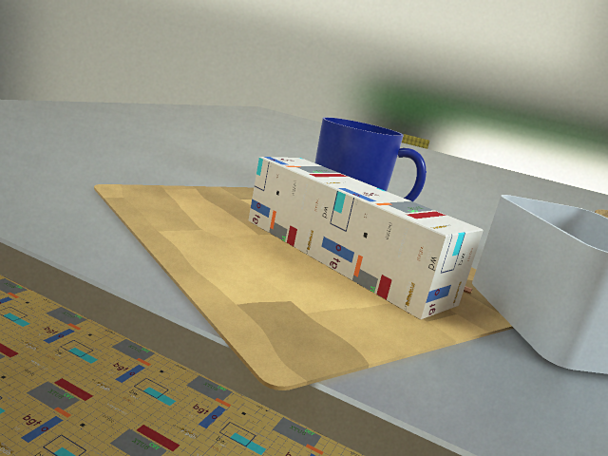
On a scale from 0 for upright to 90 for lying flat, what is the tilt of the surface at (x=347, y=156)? 2 degrees
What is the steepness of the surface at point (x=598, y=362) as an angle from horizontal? 90 degrees
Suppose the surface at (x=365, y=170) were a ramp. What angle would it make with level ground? 88 degrees
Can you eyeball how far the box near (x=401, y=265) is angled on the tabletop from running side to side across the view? 47 degrees
